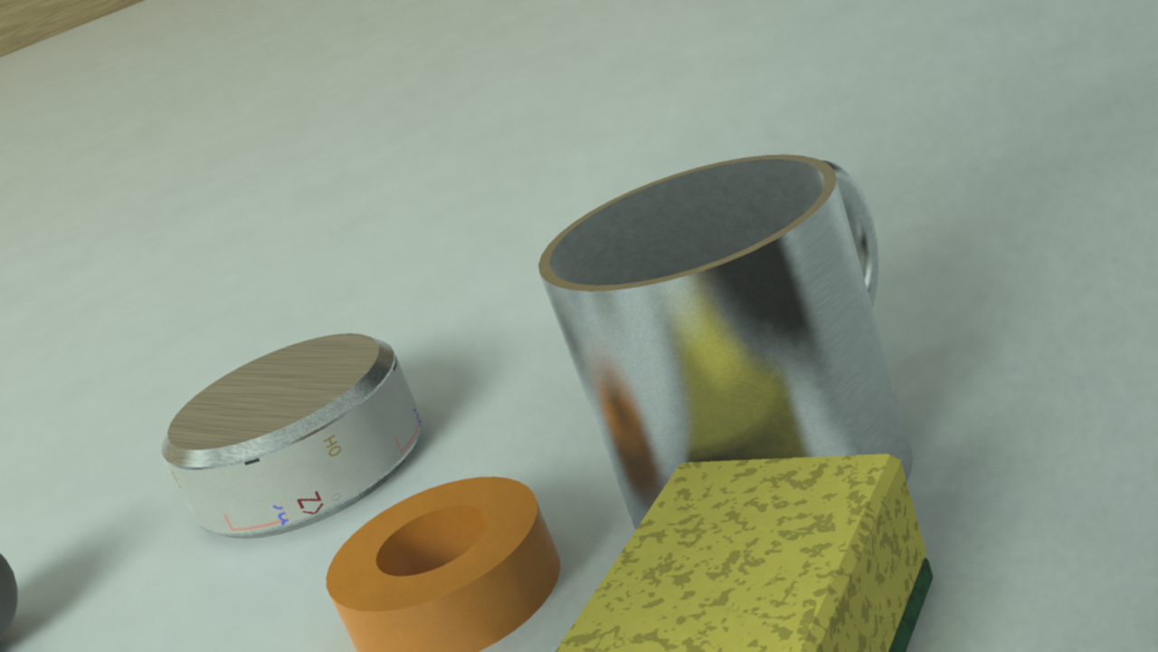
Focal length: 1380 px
Which one is farther, camera-wise: the roll of tape located at 455,590 or the can located at 293,436?
Options: the can | the roll of tape
=> the can
How far should the jaws open to grab the can located at 293,436?
Options: 82 millimetres | 46 millimetres
=> 82 millimetres
